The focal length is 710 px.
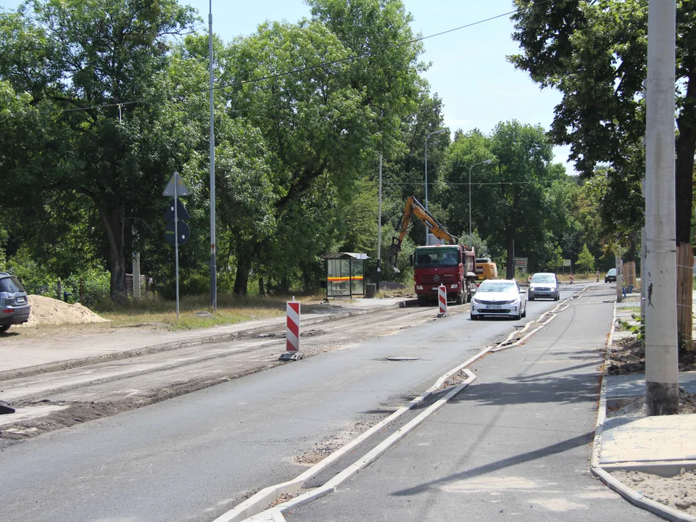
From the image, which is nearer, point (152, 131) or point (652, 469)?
point (652, 469)

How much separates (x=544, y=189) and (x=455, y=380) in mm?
68375

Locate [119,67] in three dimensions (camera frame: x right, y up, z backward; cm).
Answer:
(-839, 714, -2647)

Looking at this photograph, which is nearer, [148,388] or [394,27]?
[148,388]

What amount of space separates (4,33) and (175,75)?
21.0 ft

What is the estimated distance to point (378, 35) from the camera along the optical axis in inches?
1507

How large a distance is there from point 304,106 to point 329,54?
11.1 ft

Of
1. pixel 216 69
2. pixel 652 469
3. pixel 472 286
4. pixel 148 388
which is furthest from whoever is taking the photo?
pixel 472 286

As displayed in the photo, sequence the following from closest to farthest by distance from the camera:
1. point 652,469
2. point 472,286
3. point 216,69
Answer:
point 652,469 → point 216,69 → point 472,286

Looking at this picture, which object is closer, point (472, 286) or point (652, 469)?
point (652, 469)

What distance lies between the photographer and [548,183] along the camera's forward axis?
3090 inches

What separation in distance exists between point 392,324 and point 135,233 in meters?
11.2

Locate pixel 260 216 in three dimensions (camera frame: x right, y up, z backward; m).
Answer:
(-3.71, 1.89, -30.40)

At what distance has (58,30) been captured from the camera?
2591 cm

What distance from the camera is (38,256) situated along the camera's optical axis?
29472 mm

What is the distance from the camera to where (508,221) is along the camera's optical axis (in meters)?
79.2

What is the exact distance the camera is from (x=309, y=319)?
2786 centimetres

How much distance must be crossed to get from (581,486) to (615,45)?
850 centimetres

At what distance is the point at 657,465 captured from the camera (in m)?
6.17

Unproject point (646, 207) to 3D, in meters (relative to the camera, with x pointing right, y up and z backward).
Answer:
(3.55, 0.63, -8.43)

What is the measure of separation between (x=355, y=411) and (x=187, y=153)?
1960 cm

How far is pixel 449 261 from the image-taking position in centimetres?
3766

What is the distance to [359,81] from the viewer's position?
37.2 meters
